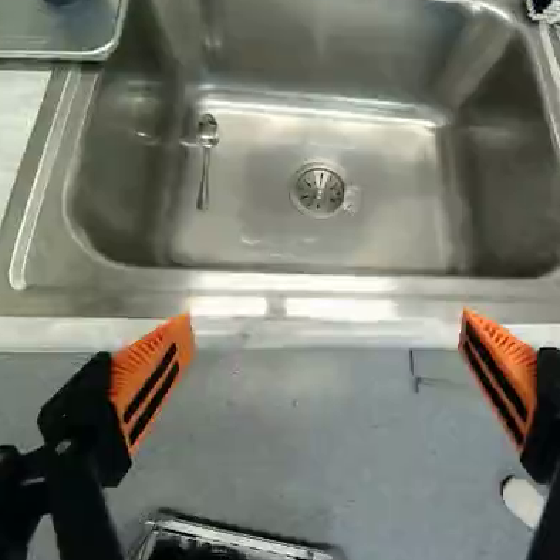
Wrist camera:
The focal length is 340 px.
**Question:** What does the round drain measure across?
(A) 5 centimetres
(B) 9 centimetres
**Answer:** B

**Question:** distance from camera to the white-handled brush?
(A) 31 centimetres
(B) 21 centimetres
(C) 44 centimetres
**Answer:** C

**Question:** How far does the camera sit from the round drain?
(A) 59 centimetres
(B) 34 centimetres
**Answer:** A

